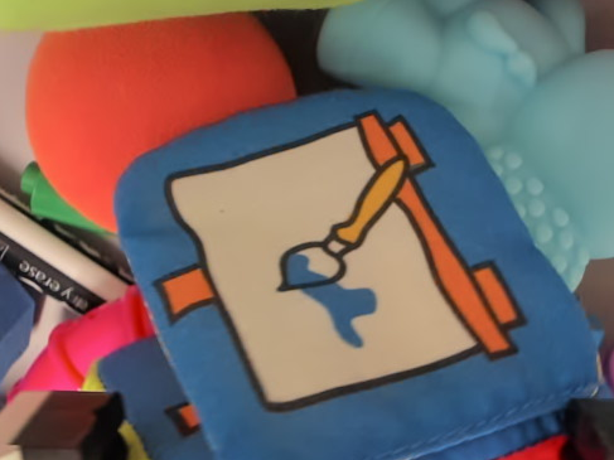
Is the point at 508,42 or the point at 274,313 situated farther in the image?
the point at 508,42

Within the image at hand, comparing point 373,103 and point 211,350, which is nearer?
point 211,350

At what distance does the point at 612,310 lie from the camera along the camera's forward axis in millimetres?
191

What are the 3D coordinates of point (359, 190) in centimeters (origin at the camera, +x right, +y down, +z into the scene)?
(1.0, -0.7, 11.7)

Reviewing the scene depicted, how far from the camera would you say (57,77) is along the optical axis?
0.423 feet

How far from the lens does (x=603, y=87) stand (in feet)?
0.416

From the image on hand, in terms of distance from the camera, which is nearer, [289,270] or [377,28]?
[289,270]

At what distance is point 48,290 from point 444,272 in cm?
11.6

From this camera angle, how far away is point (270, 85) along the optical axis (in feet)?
0.431

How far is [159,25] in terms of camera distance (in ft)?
0.416

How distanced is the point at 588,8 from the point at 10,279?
170mm

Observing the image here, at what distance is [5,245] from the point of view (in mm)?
177

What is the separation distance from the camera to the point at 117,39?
0.415 feet

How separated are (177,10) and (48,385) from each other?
0.101 metres

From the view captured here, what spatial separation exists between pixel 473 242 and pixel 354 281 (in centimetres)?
2.3

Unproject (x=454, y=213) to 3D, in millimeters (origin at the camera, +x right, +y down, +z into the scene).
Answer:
(27, -3, 115)

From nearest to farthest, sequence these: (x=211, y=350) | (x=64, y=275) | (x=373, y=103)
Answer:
1. (x=211, y=350)
2. (x=373, y=103)
3. (x=64, y=275)

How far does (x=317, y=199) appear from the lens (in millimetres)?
116

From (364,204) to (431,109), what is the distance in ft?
0.092

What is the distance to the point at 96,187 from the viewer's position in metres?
0.132

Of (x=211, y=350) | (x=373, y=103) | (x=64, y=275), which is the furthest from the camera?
(x=64, y=275)

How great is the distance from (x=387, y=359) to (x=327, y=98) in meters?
0.055

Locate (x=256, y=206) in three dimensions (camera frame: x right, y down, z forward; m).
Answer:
(-0.009, -0.004, 0.115)
